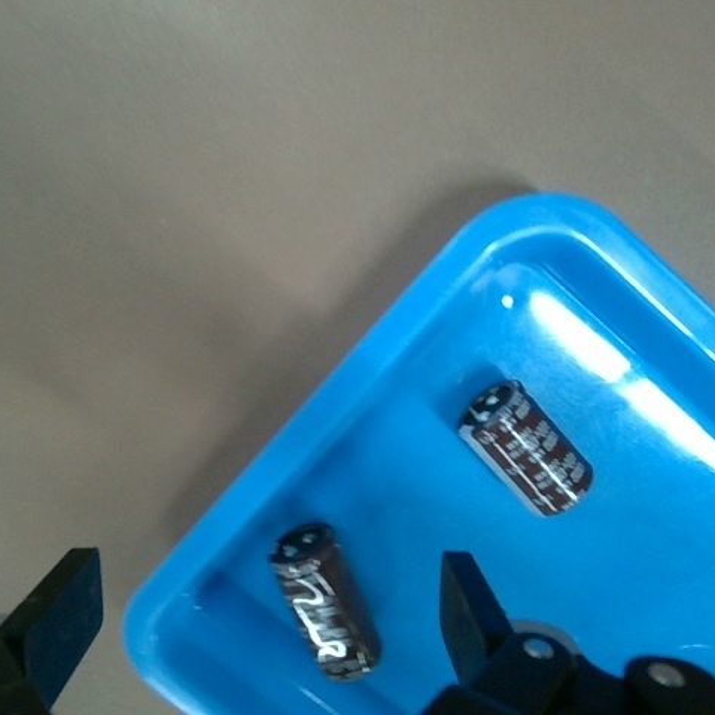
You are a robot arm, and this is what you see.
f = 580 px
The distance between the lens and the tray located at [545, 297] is 22.0cm.
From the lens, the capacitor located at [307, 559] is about 23.0cm away.
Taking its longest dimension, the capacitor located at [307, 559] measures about 6.6cm.
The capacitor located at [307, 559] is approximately 3.0cm in width.
